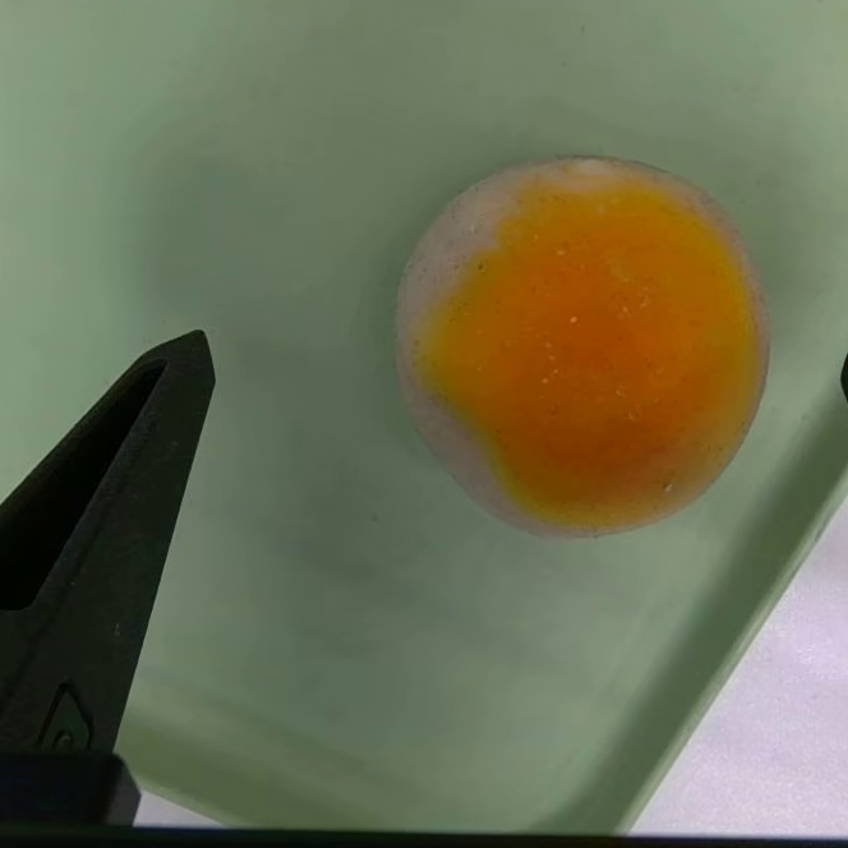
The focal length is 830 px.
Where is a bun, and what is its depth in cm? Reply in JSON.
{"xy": [581, 344], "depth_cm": 12.2}
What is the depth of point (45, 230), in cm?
15.8
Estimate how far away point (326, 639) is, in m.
0.176
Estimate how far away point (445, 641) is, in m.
0.175
